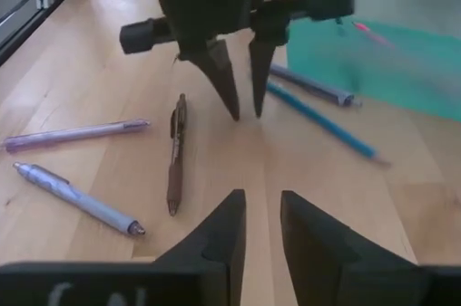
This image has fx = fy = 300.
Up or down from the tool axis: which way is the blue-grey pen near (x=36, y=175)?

For pointing at the blue-grey pen near (x=36, y=175), the required vertical shift in the gripper's frame is down.

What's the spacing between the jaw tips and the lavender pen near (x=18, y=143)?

The separation between the fingertips and the lavender pen near (x=18, y=143) measures 0.269 m.

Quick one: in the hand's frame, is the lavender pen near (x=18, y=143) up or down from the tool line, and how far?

In the end effector's frame, the vertical correction needed to align with the lavender pen near (x=18, y=143) is 0.024 m down.

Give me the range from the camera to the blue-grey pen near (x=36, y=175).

Looking through the camera, the blue-grey pen near (x=36, y=175) is about 0.241 m away.

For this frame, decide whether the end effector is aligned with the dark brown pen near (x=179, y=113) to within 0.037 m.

No.

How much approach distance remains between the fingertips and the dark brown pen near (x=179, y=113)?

The along-axis distance from the fingertips to the dark brown pen near (x=179, y=113) works out to 0.191 m.

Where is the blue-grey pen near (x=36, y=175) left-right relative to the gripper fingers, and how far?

The sideways correction needed to align the end effector with the blue-grey pen near (x=36, y=175) is 0.174 m left.

